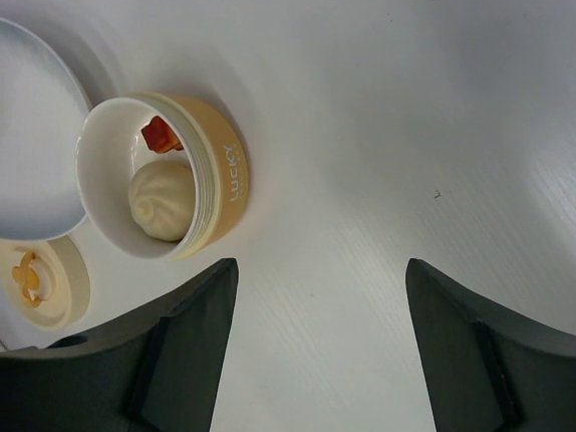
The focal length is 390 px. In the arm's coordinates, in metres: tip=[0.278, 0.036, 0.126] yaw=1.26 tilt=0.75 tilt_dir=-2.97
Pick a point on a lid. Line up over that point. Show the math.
Lid: pixel (43, 275)
Where the gripper would land: (393, 210)
Gap right in the image: about -0.341 m
Gap up in the image: about -0.086 m
Image right, in the arm's axes = (cos(yaw), sin(yaw)) = (cos(1.26), sin(1.26)) = (0.306, 0.952)
Image up, in the arm's axes = (-sin(yaw), cos(yaw)) = (-0.952, 0.306)
Move = gap right * image right + gap up * image up = -0.341 * (0.306, 0.952) + (-0.086) * (-0.952, 0.306) = (-0.022, -0.351) m
Target = tip + move = (0.278, 0.036) + (-0.022, -0.351) = (0.256, -0.315) m
Distance to move = sqrt((-0.022)^2 + (-0.351)^2) = 0.352 m
Lined up already (within 0.02 m)? 0.352 >= 0.02, so no
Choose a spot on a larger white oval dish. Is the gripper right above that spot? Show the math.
Larger white oval dish: pixel (43, 99)
Where the gripper would land: (393, 210)
Gap right in the image: about -0.309 m
Gap up in the image: about 0.079 m
Image right, in the arm's axes = (cos(yaw), sin(yaw)) = (cos(1.26), sin(1.26)) = (0.306, 0.952)
Image up, in the arm's axes = (-sin(yaw), cos(yaw)) = (-0.952, 0.306)
Move = gap right * image right + gap up * image up = -0.309 * (0.306, 0.952) + 0.079 * (-0.952, 0.306) = (-0.170, -0.270) m
Target = tip + move = (0.278, 0.036) + (-0.170, -0.270) = (0.108, -0.234) m
Distance to move = sqrt((-0.170)^2 + (-0.270)^2) = 0.319 m
Lined up (within 0.02 m)? 0.319 >= 0.02, so no
